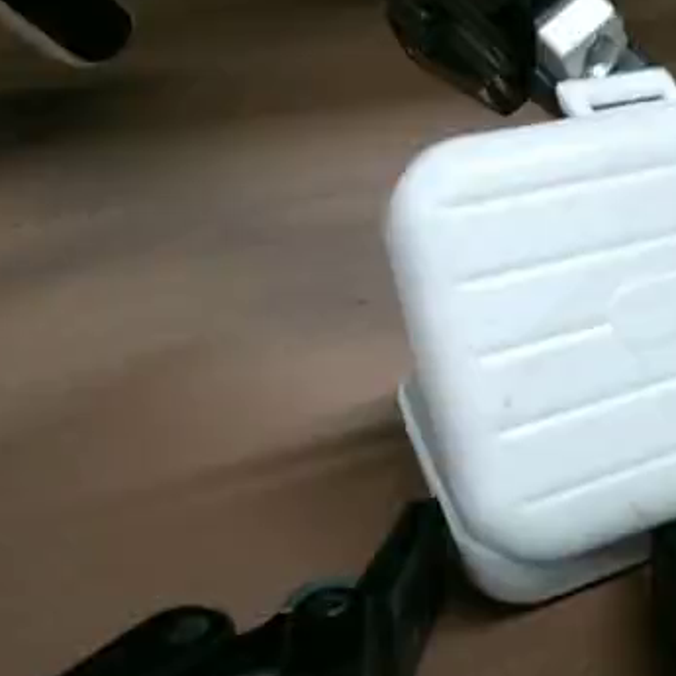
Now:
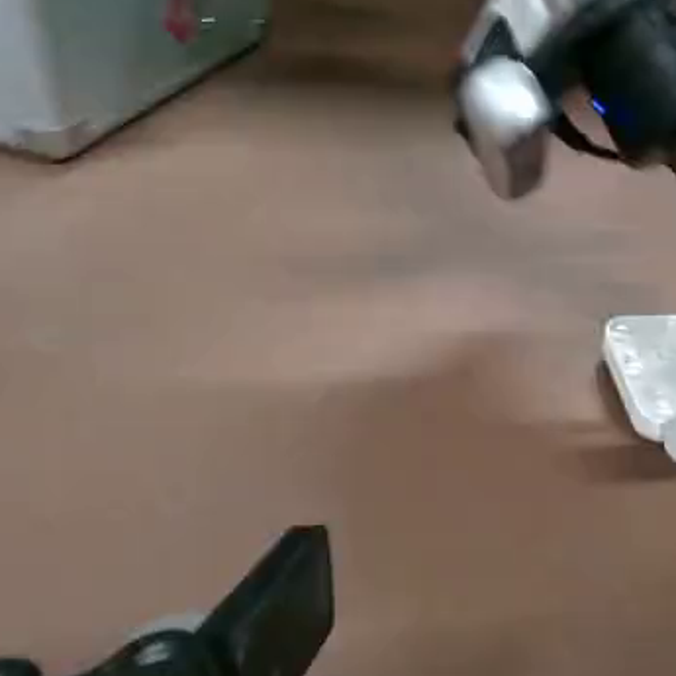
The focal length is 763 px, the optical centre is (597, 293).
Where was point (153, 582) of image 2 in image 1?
out of view
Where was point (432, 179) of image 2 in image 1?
[162, 222]
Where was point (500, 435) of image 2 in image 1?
out of view
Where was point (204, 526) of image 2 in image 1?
out of view
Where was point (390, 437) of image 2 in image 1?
out of view
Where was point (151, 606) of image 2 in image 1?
out of view
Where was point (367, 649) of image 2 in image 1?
out of view
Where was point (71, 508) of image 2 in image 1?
out of view
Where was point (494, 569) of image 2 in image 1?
out of view
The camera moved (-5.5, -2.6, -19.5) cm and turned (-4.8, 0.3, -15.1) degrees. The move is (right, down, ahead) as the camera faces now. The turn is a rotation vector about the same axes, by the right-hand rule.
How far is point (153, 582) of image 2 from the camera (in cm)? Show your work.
Match in image 1: out of view, so can't triangulate
Estimated depth ~ 25.2 cm
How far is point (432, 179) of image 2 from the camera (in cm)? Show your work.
Match in image 1: (162, 222)
Lens distortion: small
Without the rotation = (162, 222) rotated by (4.8, -0.3, 15.1) degrees = (192, 43)
Parallax in x = 192 - 432 = -240 px
Pixels from centre = 192 - 597 = -405 px
Depth = (focal length * move right - pixels from centre * move ahead) / parallax = (763 * (-5.5) - (-405) * (-19.5)) / (-240) = (-4196.5 - 7897.5) / (-240) = -12094 / (-240) = 50.4 cm
